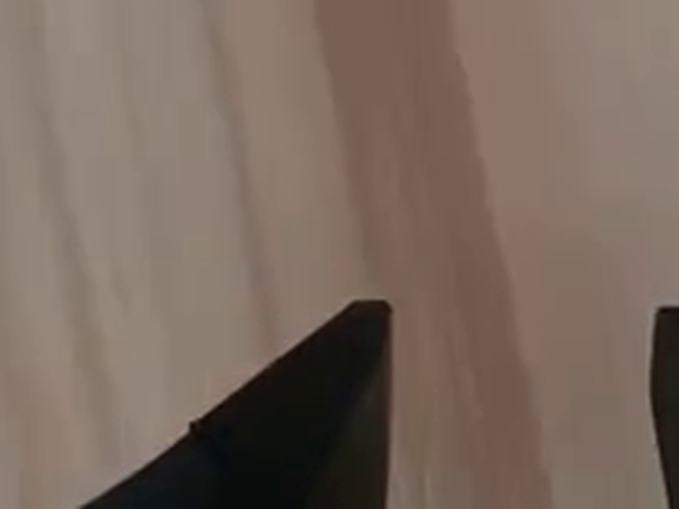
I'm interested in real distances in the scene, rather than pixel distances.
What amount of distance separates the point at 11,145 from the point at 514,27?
0.113 m

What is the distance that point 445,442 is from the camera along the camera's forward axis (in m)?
0.214

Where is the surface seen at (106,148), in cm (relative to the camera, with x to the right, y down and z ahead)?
(-5.0, -2.3, 23.3)

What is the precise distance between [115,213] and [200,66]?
0.036 metres

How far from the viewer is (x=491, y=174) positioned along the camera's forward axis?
21.2 centimetres

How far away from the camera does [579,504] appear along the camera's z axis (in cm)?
20.7

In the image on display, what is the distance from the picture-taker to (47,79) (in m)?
0.237

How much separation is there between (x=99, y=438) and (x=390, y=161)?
0.281 feet

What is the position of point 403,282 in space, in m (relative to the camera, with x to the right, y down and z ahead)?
(0.013, 0.005, 0.217)

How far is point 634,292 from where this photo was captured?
0.671 feet

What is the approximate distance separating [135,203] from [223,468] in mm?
166

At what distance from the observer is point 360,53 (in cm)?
21.9

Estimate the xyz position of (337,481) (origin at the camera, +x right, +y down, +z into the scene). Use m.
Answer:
(0.000, 0.016, 0.075)

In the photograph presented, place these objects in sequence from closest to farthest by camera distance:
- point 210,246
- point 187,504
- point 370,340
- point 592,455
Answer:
point 187,504, point 370,340, point 592,455, point 210,246

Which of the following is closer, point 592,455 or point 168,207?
point 592,455

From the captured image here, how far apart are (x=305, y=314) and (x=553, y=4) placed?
0.081 metres

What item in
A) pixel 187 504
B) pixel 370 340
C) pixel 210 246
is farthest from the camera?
pixel 210 246

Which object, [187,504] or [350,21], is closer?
[187,504]

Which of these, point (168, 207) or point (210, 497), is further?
point (168, 207)

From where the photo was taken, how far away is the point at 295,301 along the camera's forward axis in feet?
0.730

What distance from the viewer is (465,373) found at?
213 millimetres

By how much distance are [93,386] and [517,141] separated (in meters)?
0.104

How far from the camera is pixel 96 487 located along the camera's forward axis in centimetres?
23.3
